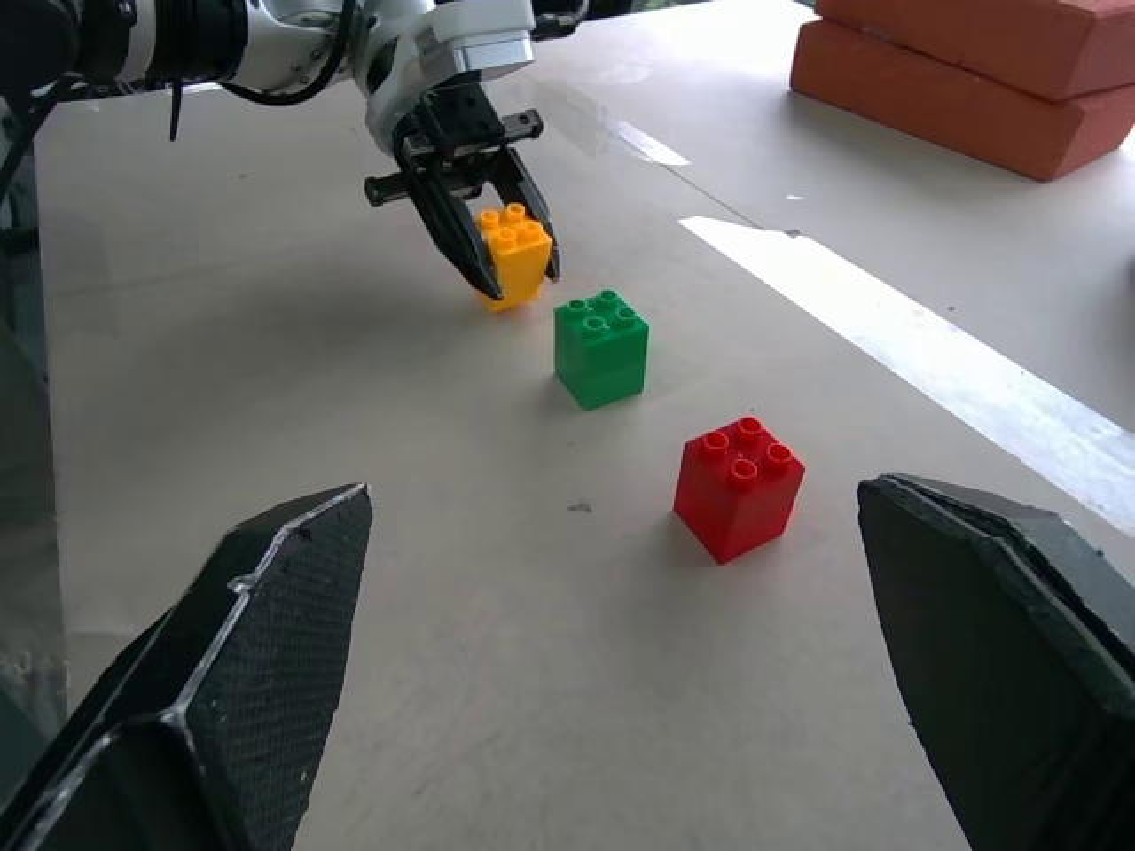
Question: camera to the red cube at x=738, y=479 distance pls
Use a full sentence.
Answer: From the viewpoint of this photo, the red cube at x=738, y=479 is 22.9 cm away.

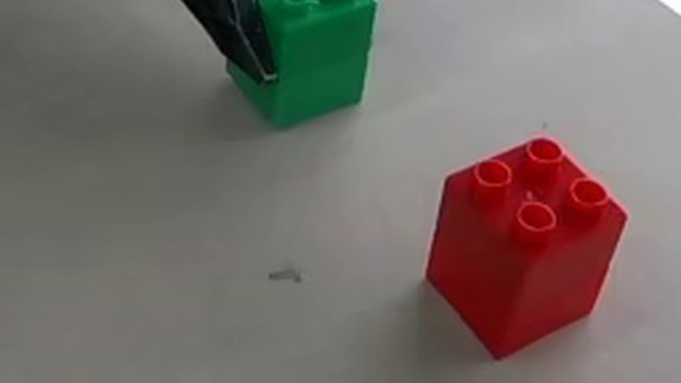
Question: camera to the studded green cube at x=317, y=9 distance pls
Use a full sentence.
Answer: From the viewpoint of this photo, the studded green cube at x=317, y=9 is 28.8 cm away.

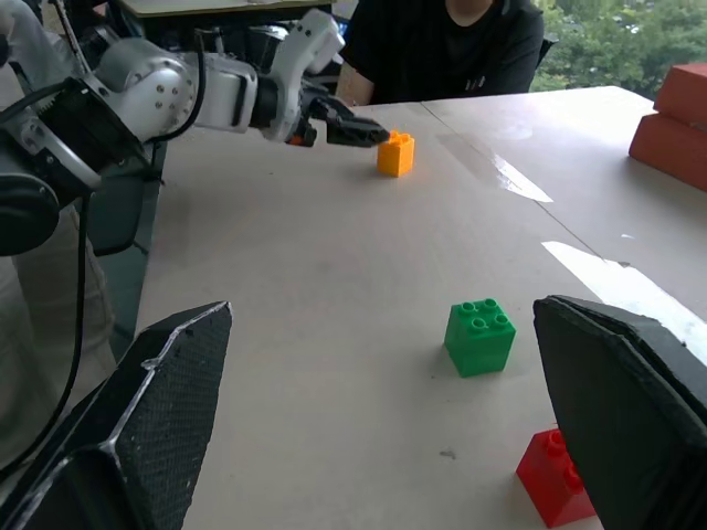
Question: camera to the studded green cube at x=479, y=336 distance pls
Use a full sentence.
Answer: From the viewpoint of this photo, the studded green cube at x=479, y=336 is 26.1 cm away.

